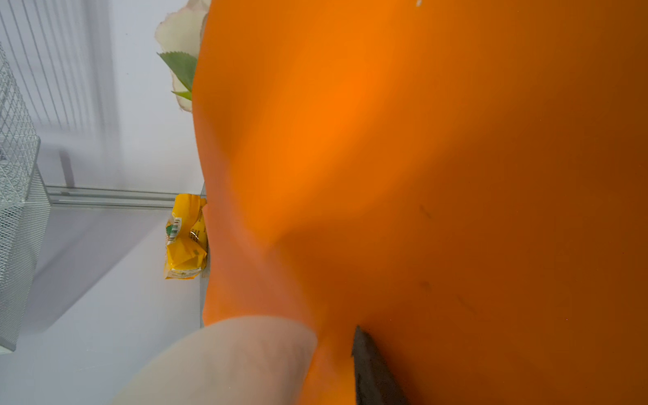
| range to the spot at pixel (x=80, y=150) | 0.51 meters |
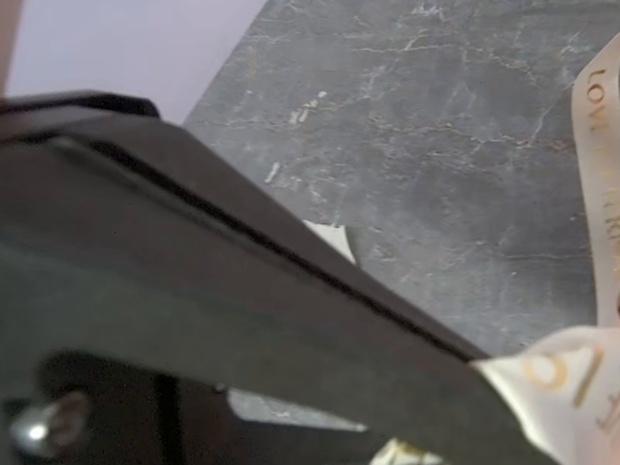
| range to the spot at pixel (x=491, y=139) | 0.29 meters |
